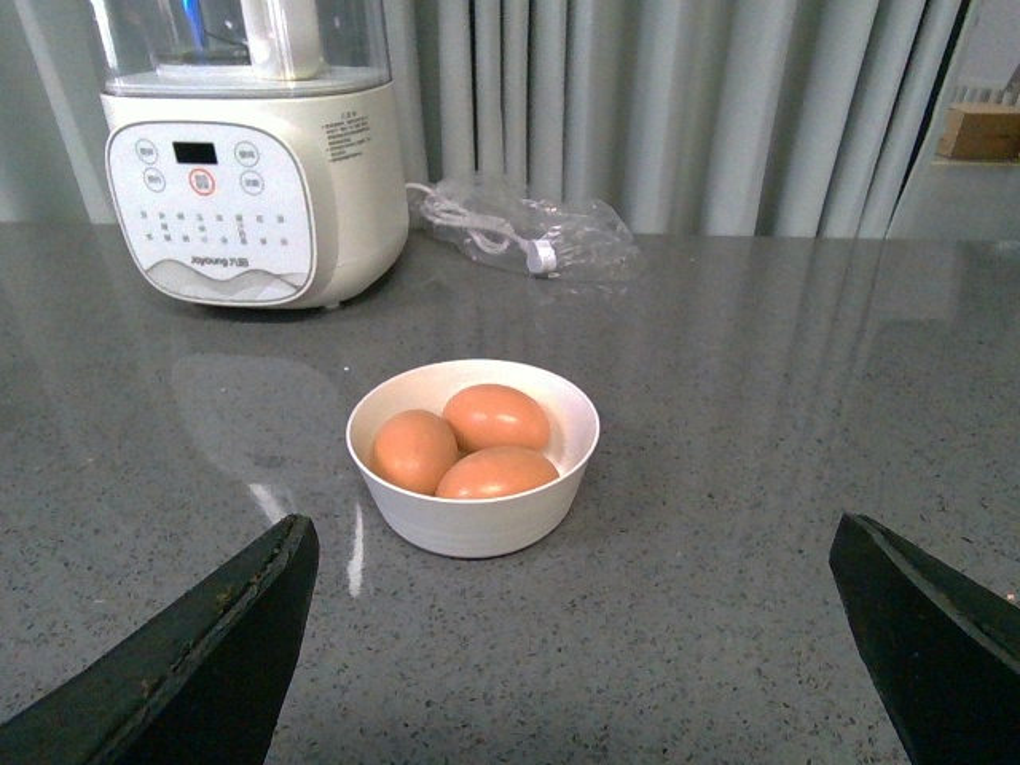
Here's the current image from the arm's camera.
(1) Is it a mistake to think the egg located at 498,470 is larger in real life than the white bowl located at 448,526?
Solution: Yes
(2) If each had a box made to fit it snugly and you swapped their boxes, which would rattle around loosely, the white bowl located at 448,526 or the egg located at 498,470?
Solution: The egg
